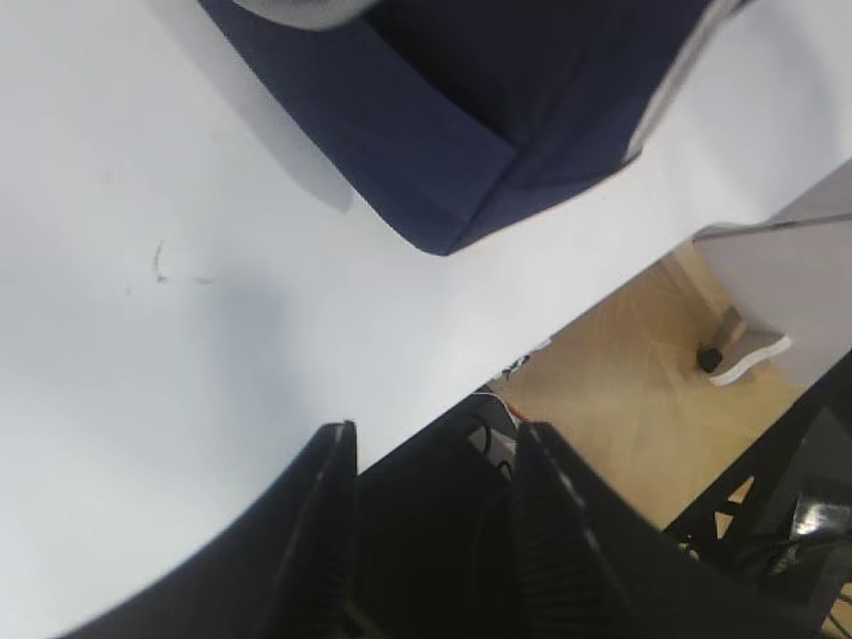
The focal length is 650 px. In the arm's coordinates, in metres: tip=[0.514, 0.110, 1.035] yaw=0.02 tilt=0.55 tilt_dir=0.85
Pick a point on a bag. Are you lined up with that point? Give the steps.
Bag: pixel (506, 108)
Where the gripper would land: (254, 367)
Error right in the image ≈ 0.056 m
Error up in the image ≈ 0.096 m
Image right, in the arm's axes = (cos(yaw), sin(yaw)) = (cos(0.02), sin(0.02)) = (1.000, 0.020)
Image up, in the arm's axes = (-sin(yaw), cos(yaw)) = (-0.020, 1.000)
Move = error right × image right + error up × image up = 0.056 × (1.000, 0.020) + 0.096 × (-0.020, 1.000) = (0.054, 0.097) m
Target = tip + move = (0.514, 0.110) + (0.054, 0.097) = (0.568, 0.207) m
Length of the move = √(0.054² + 0.097²) = 0.111 m
Lined up (within 0.02 m)? 0.111 ≥ 0.02, so no
